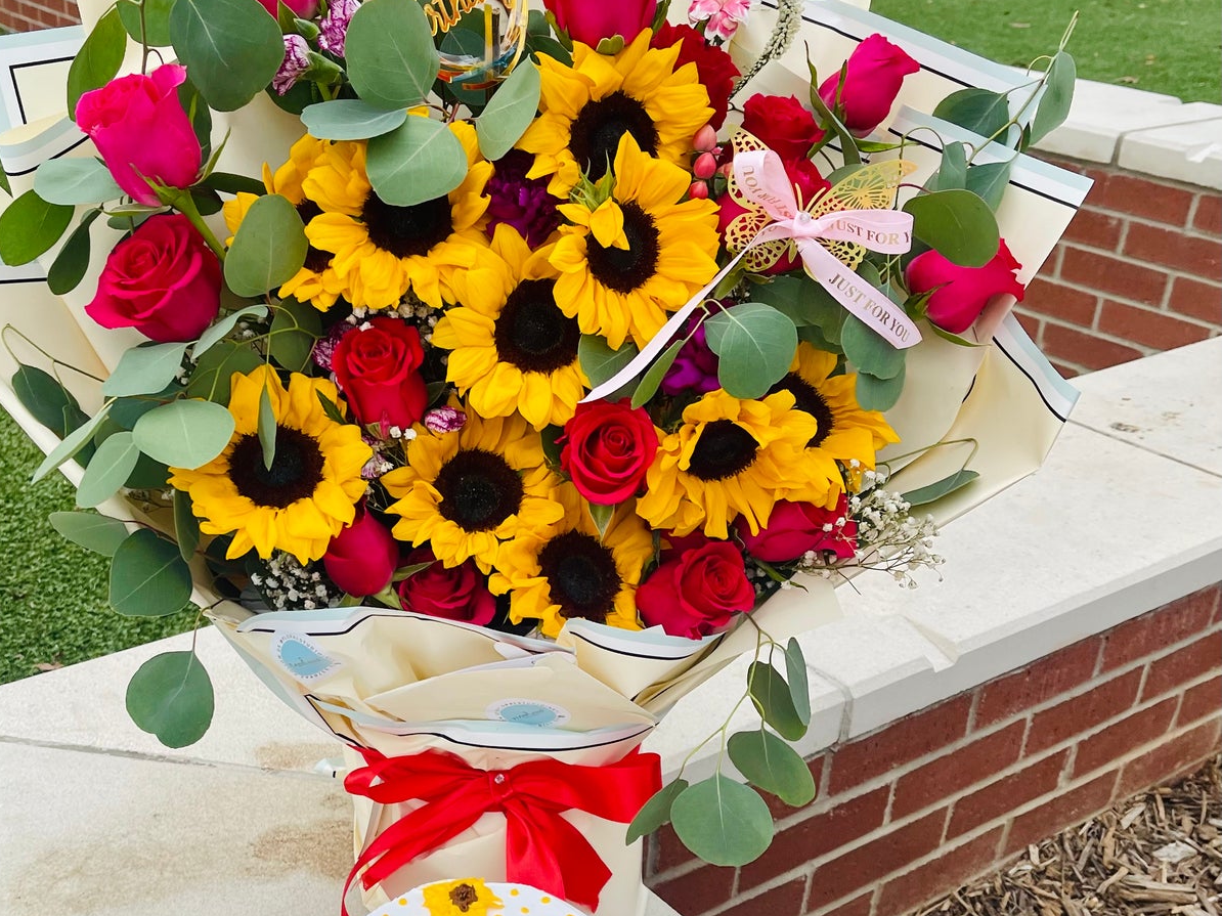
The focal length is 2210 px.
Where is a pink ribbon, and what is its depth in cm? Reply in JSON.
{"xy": [821, 227], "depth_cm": 117.4}
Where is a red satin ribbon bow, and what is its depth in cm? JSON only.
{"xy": [519, 803], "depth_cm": 139.2}
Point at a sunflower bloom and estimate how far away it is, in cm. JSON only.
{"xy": [635, 250], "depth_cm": 119.6}
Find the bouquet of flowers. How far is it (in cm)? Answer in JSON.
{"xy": [503, 312], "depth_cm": 121.7}
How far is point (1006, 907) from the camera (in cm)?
229.4
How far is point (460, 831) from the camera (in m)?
1.399
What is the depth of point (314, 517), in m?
1.210
